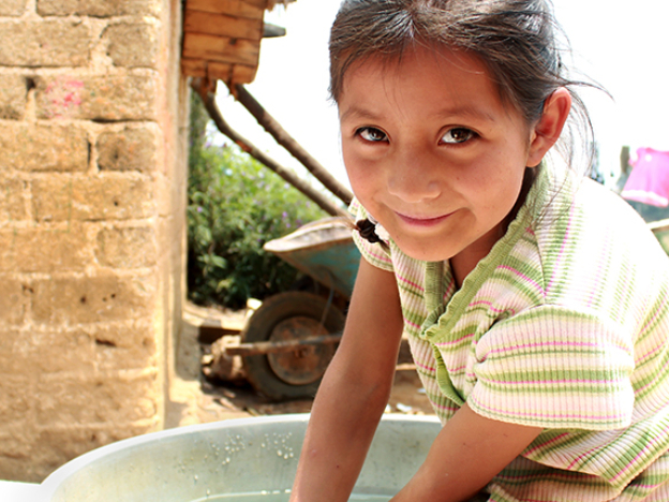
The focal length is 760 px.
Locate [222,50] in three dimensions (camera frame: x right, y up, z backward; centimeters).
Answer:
(-66, 118, -447)

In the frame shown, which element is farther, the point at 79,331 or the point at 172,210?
the point at 172,210

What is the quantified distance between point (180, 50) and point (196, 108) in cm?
394

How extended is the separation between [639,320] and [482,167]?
32 cm

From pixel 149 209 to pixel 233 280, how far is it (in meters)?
5.26

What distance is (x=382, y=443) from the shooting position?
70.9 inches

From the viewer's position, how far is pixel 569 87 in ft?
3.45

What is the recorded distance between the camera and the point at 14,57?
2496mm

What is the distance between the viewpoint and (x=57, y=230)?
99.5 inches

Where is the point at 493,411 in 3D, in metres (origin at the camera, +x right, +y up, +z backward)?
(0.20, -0.20, -0.96)

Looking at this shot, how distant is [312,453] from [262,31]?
3535 mm

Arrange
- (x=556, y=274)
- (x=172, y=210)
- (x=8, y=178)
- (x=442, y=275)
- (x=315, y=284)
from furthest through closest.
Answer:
(x=315, y=284), (x=172, y=210), (x=8, y=178), (x=442, y=275), (x=556, y=274)

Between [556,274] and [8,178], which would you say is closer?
[556,274]

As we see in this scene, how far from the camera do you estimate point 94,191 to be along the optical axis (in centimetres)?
253

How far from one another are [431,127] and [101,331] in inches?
75.8

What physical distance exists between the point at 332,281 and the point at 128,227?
2.46 m

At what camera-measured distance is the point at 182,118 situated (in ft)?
16.6

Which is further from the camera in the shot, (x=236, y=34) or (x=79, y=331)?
(x=236, y=34)

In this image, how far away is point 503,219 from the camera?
1108 mm

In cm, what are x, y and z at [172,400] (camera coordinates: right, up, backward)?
(-79, -72, -369)

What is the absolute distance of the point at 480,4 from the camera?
910mm

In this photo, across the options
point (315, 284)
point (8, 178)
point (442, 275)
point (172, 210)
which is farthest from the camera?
point (315, 284)

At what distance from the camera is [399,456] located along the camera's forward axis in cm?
180
